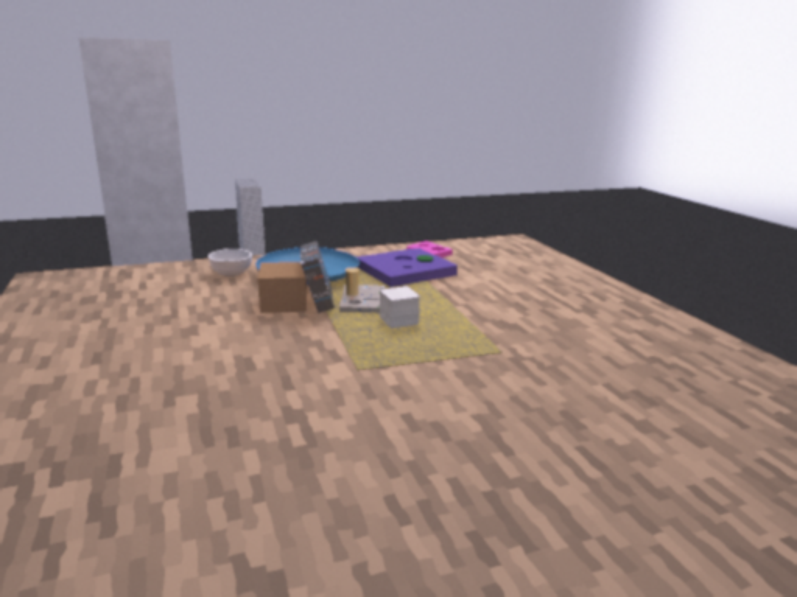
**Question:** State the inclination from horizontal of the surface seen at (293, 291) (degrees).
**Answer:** 90°.

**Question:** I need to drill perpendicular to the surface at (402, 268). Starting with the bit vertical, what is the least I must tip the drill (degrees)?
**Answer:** 4°.

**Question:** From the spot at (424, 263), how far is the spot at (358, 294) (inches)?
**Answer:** 7.9 in.

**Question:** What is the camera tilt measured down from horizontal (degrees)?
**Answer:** 21°.

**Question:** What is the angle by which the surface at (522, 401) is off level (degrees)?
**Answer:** 0°.

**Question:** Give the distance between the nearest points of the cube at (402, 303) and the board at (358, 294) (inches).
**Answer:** 0.7 in.

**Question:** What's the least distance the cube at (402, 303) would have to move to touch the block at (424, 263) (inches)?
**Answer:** 5.3 in.

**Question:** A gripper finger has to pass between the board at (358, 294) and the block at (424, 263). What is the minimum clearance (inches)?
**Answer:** 0.9 in.

